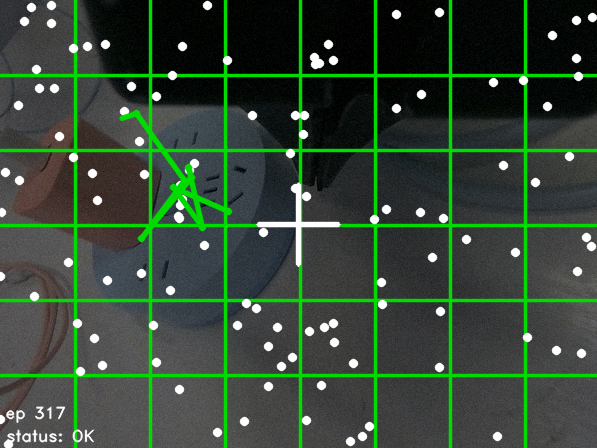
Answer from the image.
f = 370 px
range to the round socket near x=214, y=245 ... 14 cm
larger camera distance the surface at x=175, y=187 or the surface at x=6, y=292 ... The surface at x=6, y=292
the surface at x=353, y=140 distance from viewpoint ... 10 cm
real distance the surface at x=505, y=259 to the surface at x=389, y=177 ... 5 cm
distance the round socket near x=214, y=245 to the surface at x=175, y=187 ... 4 cm
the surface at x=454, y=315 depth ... 12 cm
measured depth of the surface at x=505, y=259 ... 12 cm
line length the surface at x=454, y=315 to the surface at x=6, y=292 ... 29 cm
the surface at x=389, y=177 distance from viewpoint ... 15 cm
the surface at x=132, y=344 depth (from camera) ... 18 cm
